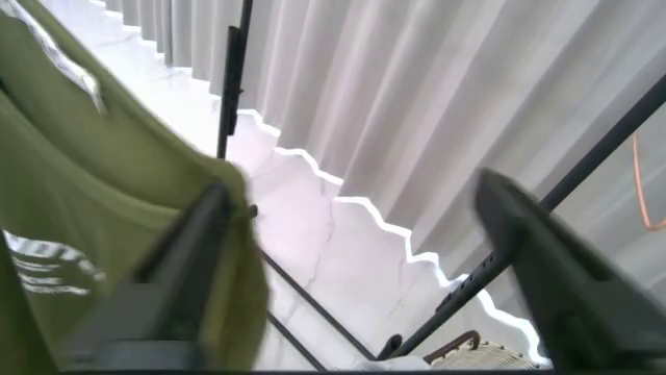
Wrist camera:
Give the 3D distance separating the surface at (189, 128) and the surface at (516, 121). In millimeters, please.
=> I'd say 1397 millimeters.
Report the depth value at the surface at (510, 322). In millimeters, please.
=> I'd say 1326 millimeters.
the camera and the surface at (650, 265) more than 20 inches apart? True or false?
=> True
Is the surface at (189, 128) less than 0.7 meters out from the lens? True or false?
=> False
